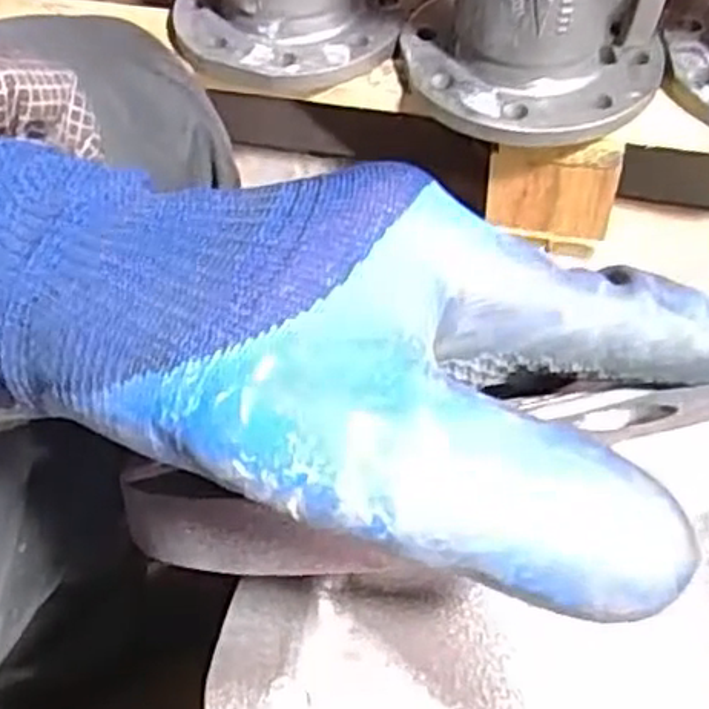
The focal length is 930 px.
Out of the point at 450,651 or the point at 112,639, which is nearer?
the point at 450,651

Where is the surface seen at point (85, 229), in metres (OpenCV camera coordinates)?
(-0.053, -0.025, 0.179)

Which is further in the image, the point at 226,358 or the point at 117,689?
the point at 117,689

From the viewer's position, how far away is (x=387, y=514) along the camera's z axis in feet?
0.49

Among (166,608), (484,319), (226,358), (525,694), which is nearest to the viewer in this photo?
(226,358)

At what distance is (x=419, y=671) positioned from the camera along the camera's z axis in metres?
0.22

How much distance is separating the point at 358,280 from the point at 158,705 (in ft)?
1.56

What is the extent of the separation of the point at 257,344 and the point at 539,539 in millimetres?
55

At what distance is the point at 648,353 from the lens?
192 millimetres

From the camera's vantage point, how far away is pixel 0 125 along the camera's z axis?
0.642 ft

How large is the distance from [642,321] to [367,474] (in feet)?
0.24

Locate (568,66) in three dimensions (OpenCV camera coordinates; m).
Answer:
(0.151, -0.203, 0.648)

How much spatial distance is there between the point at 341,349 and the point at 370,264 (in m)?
0.02

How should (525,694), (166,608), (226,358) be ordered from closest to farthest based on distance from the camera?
(226,358) → (525,694) → (166,608)

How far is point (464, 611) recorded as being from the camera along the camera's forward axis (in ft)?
0.71

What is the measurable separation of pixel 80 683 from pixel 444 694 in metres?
0.42

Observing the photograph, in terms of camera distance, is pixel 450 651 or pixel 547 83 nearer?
pixel 450 651

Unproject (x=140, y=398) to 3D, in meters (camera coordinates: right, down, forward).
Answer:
(-0.038, 0.007, 0.164)

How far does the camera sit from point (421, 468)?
14.9cm

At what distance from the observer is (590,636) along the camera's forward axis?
0.708ft

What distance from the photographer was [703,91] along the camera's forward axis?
66.1cm

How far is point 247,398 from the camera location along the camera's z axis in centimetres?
15.5
